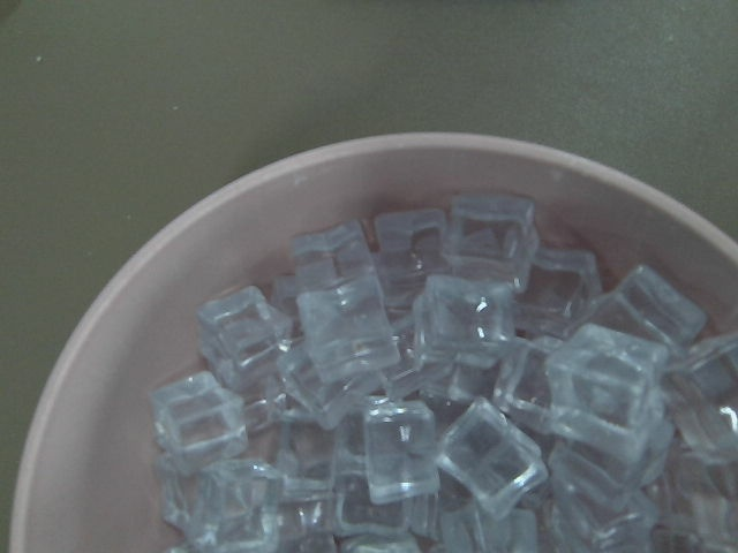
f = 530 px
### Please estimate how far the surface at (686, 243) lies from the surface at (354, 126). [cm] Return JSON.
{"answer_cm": 14.4}

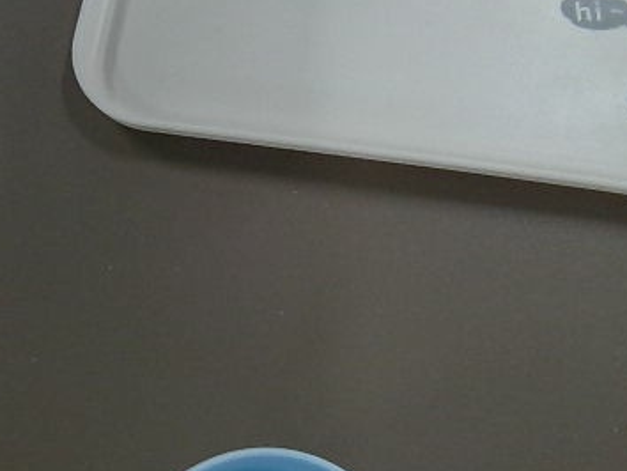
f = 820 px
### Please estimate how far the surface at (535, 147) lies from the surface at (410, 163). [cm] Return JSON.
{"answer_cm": 4.8}

